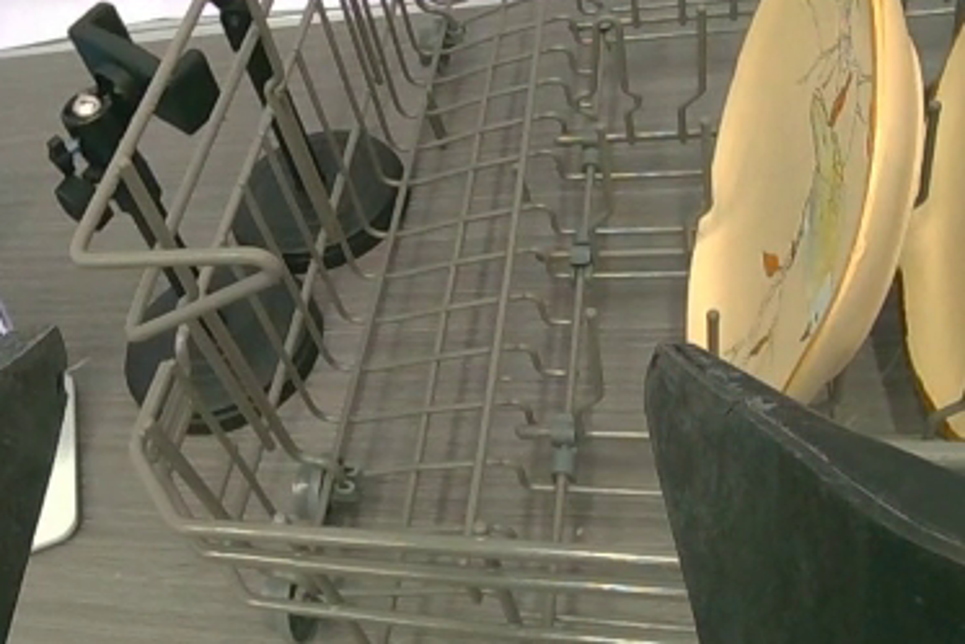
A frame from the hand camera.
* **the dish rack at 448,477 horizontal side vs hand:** Right.
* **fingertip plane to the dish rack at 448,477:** 13.7 cm.
